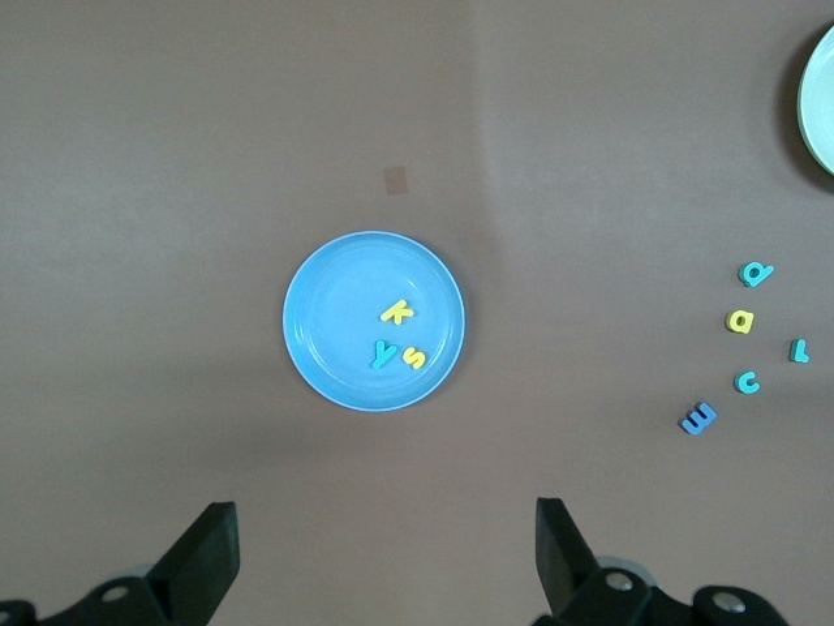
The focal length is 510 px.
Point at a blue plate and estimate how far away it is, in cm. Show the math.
Pixel: (343, 290)
Endpoints: (283, 320), (464, 320)
Size in pixels = 464 - 283 = 181 px
Physical size ≈ 19.8 cm
Depth = focal length · physical size / size in pixels = 510 · 19.8 / 181 = 55.8 cm
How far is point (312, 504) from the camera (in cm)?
59.7
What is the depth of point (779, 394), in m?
0.581
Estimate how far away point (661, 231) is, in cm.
56.2
